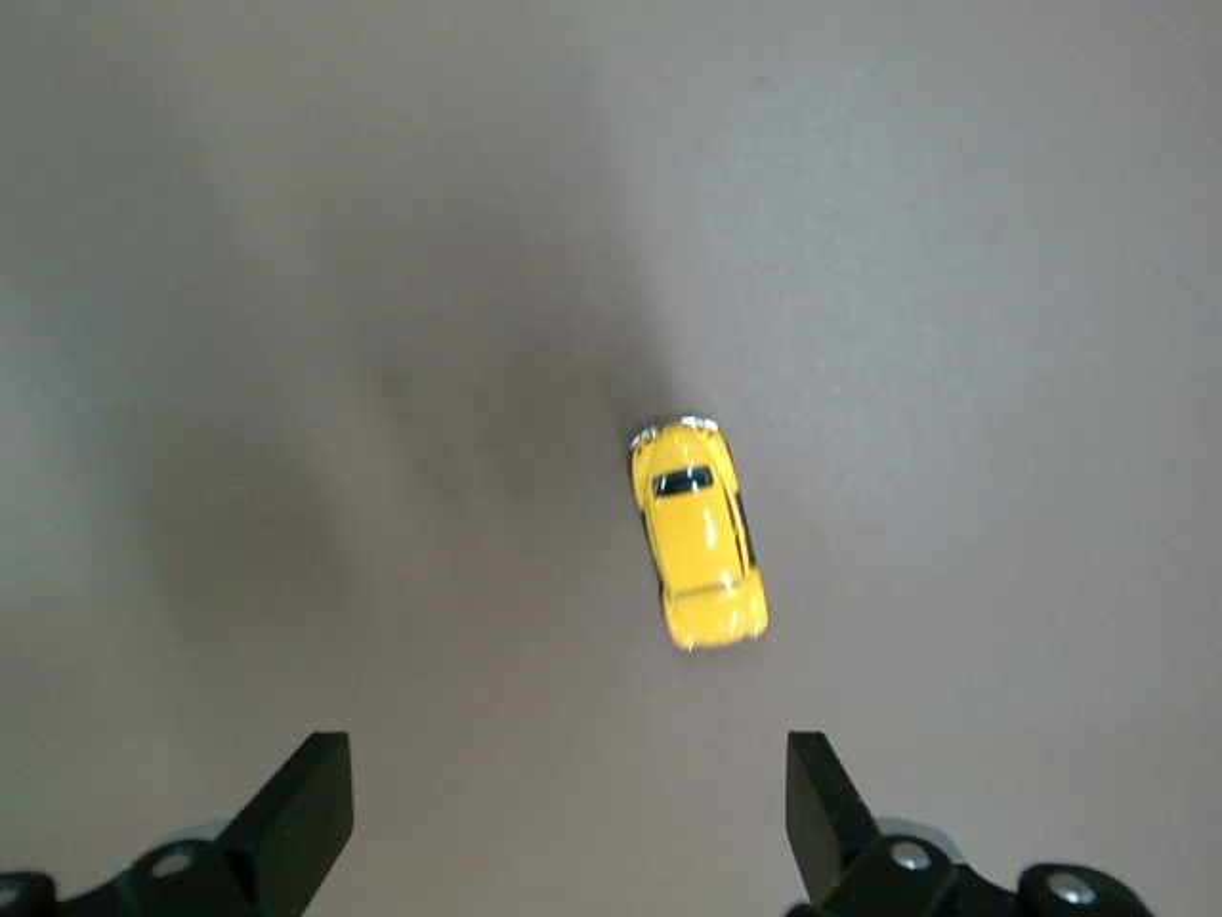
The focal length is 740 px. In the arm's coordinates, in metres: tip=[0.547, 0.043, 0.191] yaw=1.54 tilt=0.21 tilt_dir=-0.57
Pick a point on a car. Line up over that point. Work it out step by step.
Car: pixel (697, 535)
Going straight down, the gripper lands at: (635, 503)
Error right in the image ≈ 0.027 m
Error up in the image ≈ -0.010 m
Image right, in the arm's axes = (cos(yaw), sin(yaw)) = (cos(1.54), sin(1.54)) = (0.031, 1.000)
Image up, in the arm's axes = (-sin(yaw), cos(yaw)) = (-1.000, 0.031)
Move = error right * image right + error up * image up = 0.027 * (0.031, 1.000) + (-0.010) * (-1.000, 0.031) = (0.011, 0.027) m
Target = tip + move = (0.547, 0.043) + (0.011, 0.027) = (0.558, 0.070) m
Distance to move = sqrt(0.011^2 + 0.027^2) = 0.029 m
Lined up already (within 0.02 m)? 0.029 >= 0.02, so no
